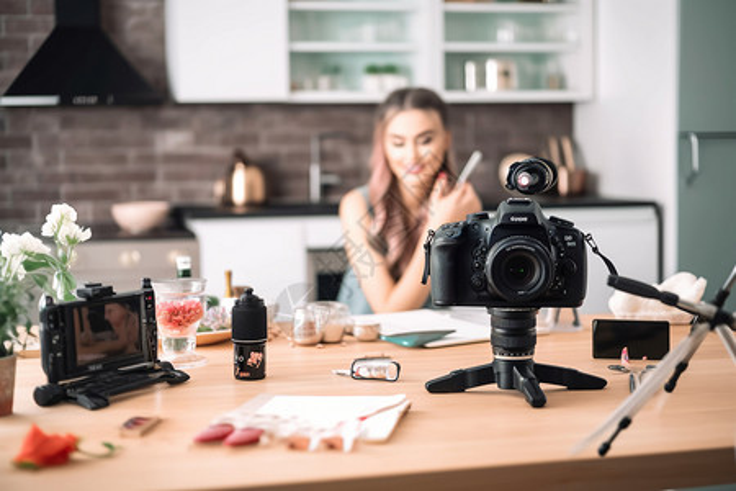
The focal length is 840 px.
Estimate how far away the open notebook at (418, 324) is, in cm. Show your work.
Endpoints: (354, 322), (486, 322)
Real size ≈ 31.4 cm
Apparent size = 486 - 354 = 132 px
Distance = focal length * real size / apparent size = 840 * 31.4 / 132 = 199.8 cm
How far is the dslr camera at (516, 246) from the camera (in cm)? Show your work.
Endpoints: (428, 253), (587, 253)
Real size ≈ 25.9 cm
Apparent size = 587 - 428 = 159 px
Distance = focal length * real size / apparent size = 840 * 25.9 / 159 = 136.8 cm
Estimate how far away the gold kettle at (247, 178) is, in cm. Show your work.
Endpoints: (239, 149), (239, 208)
Real size ≈ 29.9 cm
Apparent size = 208 - 149 = 59 px
Distance = focal length * real size / apparent size = 840 * 29.9 / 59 = 425.7 cm
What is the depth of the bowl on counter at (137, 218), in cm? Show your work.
Endpoints: (111, 213), (170, 208)
Real size ≈ 28.2 cm
Apparent size = sqrt((170 - 111)^2 + (213 - 208)^2) = 59 px
Distance = focal length * real size / apparent size = 840 * 28.2 / 59 = 401.5 cm
